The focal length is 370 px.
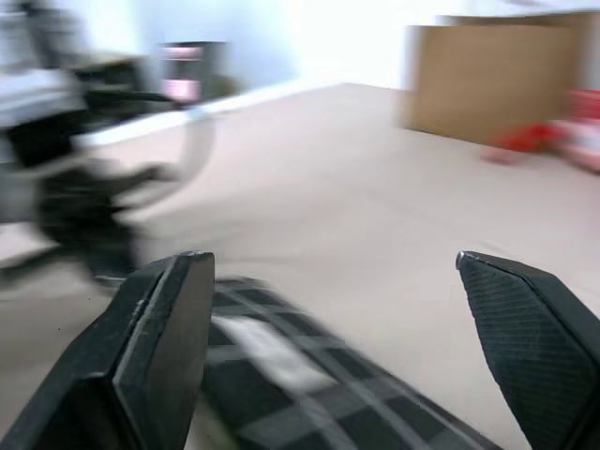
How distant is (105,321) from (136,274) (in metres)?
0.013

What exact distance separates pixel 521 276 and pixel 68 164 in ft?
0.772

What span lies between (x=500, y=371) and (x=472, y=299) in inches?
0.74

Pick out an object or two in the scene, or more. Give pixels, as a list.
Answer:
- pouch [280, 375]

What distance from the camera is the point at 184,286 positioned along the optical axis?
7.2 centimetres

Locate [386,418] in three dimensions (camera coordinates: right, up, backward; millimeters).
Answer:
(38, -82, -153)

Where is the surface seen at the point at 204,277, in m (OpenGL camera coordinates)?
(-0.021, -0.013, -0.088)

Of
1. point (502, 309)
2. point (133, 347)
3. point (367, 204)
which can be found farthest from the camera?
point (367, 204)

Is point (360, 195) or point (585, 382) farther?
point (360, 195)

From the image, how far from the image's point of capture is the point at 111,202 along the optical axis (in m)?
0.232

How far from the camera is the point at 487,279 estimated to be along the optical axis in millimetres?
87

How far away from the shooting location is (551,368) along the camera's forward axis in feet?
0.214

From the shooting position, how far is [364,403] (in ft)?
0.519

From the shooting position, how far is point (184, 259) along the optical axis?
0.263 ft

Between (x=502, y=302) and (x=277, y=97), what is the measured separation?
2.558 feet

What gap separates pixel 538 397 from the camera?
69 millimetres

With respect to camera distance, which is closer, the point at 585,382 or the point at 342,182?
the point at 585,382

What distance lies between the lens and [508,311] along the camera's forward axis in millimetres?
78
